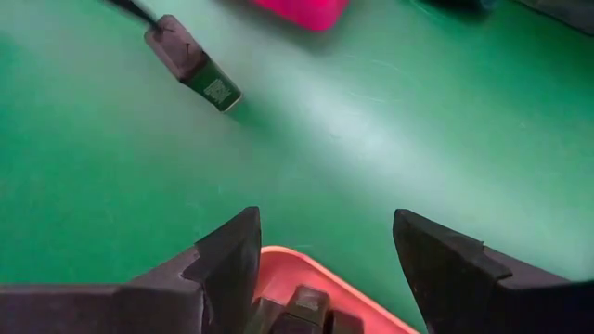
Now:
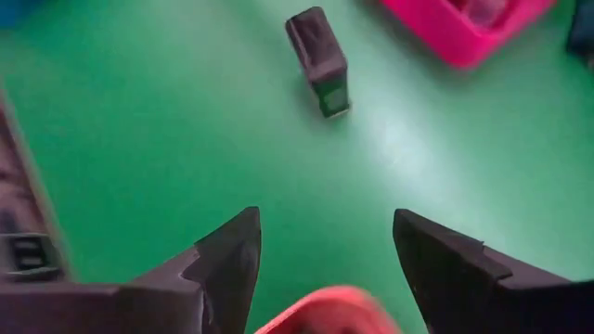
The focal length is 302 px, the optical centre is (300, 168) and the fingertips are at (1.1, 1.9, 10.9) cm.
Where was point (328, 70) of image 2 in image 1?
[193, 66]
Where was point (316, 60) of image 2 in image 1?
[179, 61]
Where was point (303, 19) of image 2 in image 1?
[158, 28]
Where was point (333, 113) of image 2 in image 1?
[228, 105]
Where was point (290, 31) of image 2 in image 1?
[150, 42]
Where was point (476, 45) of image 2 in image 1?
[325, 6]
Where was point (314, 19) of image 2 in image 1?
[169, 26]
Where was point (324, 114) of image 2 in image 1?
[218, 107]
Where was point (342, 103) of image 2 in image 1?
[230, 93]
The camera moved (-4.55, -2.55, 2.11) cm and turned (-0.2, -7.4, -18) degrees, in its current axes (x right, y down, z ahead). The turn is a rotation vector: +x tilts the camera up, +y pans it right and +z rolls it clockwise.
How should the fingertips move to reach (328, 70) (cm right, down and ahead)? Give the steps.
Same point in image 1: (193, 66)
Lens distortion: small
Without the rotation = (193, 66) rotated by (0.2, 7.4, 18) degrees = (270, 46)
Parallax in x = 270 - 328 = -58 px
Pixels from centre = 270 - 300 = -30 px
Depth = (focal length * move right - pixels from centre * move ahead) / parallax = (302 * (-4.55) - (-30) * 2.11) / (-58) = (-1374.1 - (-63.3)) / (-58) = -1310.8 / (-58) = 22.6 cm
Right of the camera = (x - centre x) * depth / focal length = (328 - 300) * 22.6 / 302 = 2.1 cm
Down from the camera = (y - centre y) * depth / focal length = (70 - 168) * 22.6 / 302 = -7.3 cm
Offset = (right, down, depth) - fingertips = (2.1, -7.3, 22.6) - (1.1, 1.9, 10.9) = (1.0, -9.2, 11.7) cm
Between the fingers? no
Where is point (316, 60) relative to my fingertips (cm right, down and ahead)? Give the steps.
Same point in image 1: (179, 61)
Lens distortion: small
Without the rotation = (179, 61) rotated by (0.2, 7.4, 18) degrees = (259, 38)
Parallax in x = 259 - 316 = -57 px
Pixels from centre = 259 - 300 = -41 px
Depth = (focal length * move right - pixels from centre * move ahead) / parallax = (302 * (-4.55) - (-41) * 2.11) / (-57) = (-1374.1 - (-86.51)) / (-57) = -1287.59 / (-57) = 22.6 cm
Right of the camera = (x - centre x) * depth / focal length = (316 - 300) * 22.6 / 302 = 1.2 cm
Down from the camera = (y - centre y) * depth / focal length = (60 - 168) * 22.6 / 302 = -8.1 cm
Offset = (right, down, depth) - fingertips = (1.2, -8.1, 22.6) - (1.1, 1.9, 10.9) = (0.1, -10.0, 11.7) cm
Between the fingers? no
